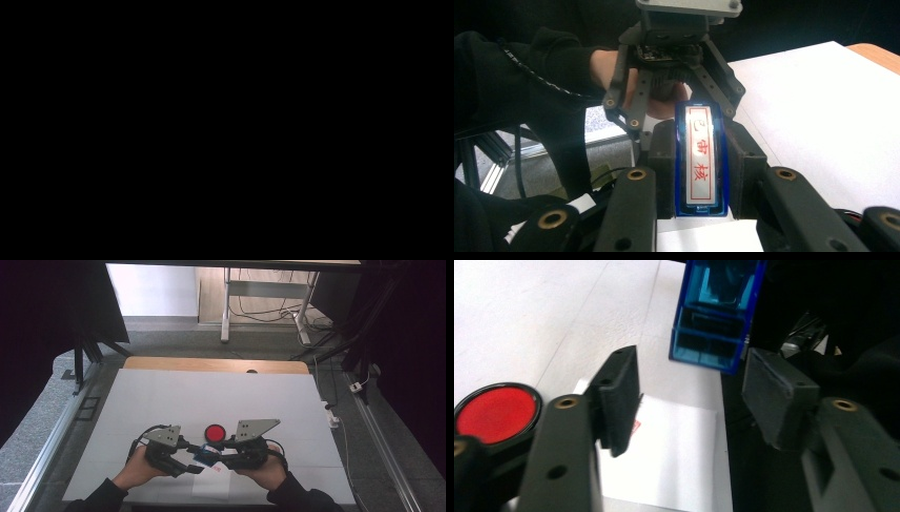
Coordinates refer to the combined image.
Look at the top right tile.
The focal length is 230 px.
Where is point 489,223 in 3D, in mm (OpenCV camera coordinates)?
(-221, 117, 270)

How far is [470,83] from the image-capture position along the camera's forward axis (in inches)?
10.68

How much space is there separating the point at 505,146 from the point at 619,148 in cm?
69.0

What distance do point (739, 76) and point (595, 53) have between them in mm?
311

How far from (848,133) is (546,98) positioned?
42.6cm

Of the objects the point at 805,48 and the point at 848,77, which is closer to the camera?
the point at 848,77

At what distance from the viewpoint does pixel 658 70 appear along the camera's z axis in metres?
0.177

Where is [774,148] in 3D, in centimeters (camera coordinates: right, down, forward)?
(14.0, 3.3, 32.7)

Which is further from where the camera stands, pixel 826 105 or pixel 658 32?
pixel 826 105

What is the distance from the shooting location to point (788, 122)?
0.362m

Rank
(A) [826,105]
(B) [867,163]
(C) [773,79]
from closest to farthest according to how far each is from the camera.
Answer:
(B) [867,163] → (A) [826,105] → (C) [773,79]

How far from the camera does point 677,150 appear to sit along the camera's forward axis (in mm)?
87

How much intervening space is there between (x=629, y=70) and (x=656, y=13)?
0.051m

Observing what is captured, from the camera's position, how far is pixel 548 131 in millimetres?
392

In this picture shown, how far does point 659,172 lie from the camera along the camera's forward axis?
2.98 inches

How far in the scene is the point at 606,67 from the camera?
0.241 m

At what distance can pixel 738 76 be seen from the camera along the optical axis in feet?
1.553
